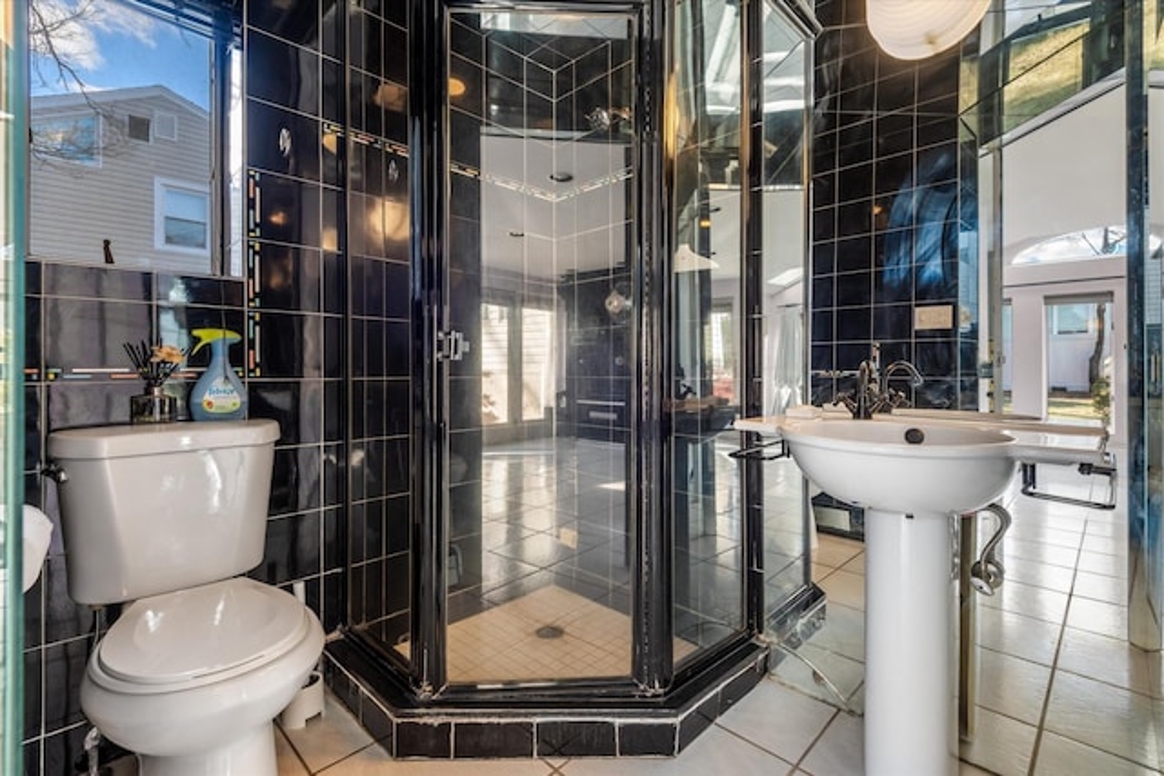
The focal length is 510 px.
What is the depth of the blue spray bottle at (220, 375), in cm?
151.2
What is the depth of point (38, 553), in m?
0.857
